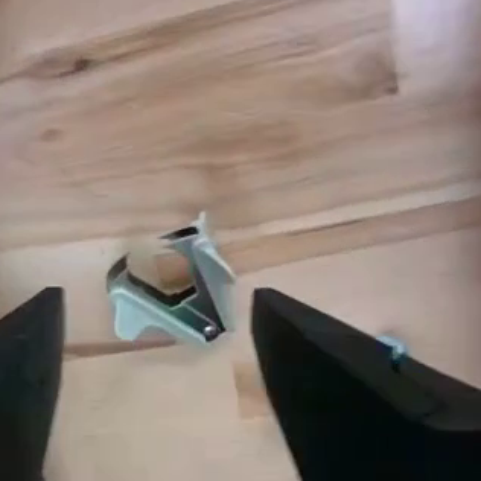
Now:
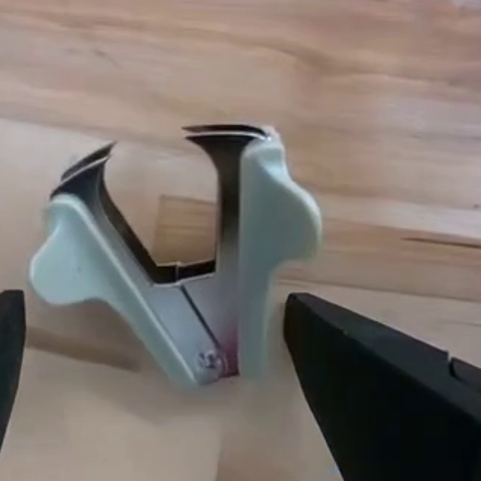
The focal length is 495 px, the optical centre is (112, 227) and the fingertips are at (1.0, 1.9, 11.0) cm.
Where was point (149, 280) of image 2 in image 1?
[167, 307]
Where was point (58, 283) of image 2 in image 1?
[128, 327]
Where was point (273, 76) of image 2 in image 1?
[192, 181]
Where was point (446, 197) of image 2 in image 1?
[295, 211]
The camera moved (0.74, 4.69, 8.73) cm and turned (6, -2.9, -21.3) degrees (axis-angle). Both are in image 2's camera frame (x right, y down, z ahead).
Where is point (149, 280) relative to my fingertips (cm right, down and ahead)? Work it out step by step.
Match in image 1: (167, 307)
Lens distortion: small
Corrected for the turn = (167, 307) rotated by (-6, 2.9, 21.3) degrees = (150, 381)
Shift in y = 381 − 280 = 101 px
Pixels from centre = 381 − 227 = 154 px
Depth = (focal length × move down − pixels from centre × move ahead) ÷ shift = (495 × 4.69 − 154 × 8.73) ÷ 101 = (2321.55 − 1344.42) ÷ 101 = 977.13 ÷ 101 = 9.7 cm
Right of the camera = (x − centre x) × depth ÷ focal length = (149 − 112) × 9.7 ÷ 495 = 0.7 cm
Down from the camera = (y − centre y) × depth ÷ focal length = (280 − 227) × 9.7 ÷ 495 = 1.0 cm
From the fingertips = (right, down, depth) − fingertips = (0.7, 1.0, 9.7) − (1.0, 1.9, 11.0) = (-0.3, -0.9, -1.3) cm
Is that point where the fingertips would close? maybe
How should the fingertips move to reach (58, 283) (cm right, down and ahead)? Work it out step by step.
Match in image 1: (128, 327)
Lens distortion: small
Corrected for the turn = (128, 327) rotated by (-6, 2.9, 21.3) degrees = (105, 385)
Shift in y = 385 − 283 = 102 px
Pixels from centre = 385 − 227 = 158 px
Depth = (focal length × move down − pixels from centre × move ahead) ÷ shift = (495 × 4.69 − 158 × 8.73) ÷ 102 = (2321.55 − 1379.34) ÷ 102 = 942.21 ÷ 102 = 9.2 cm
Right of the camera = (x − centre x) × depth ÷ focal length = (58 − 112) × 9.2 ÷ 495 = -1.0 cm
Down from the camera = (y − centre y) × depth ÷ focal length = (283 − 227) × 9.2 ÷ 495 = 1.0 cm
From the fingertips = (right, down, depth) − fingertips = (-1.0, 1.0, 9.2) − (1.0, 1.9, 11.0) = (-2.0, -0.9, -1.8) cm
Is that point where the fingertips would close? maybe
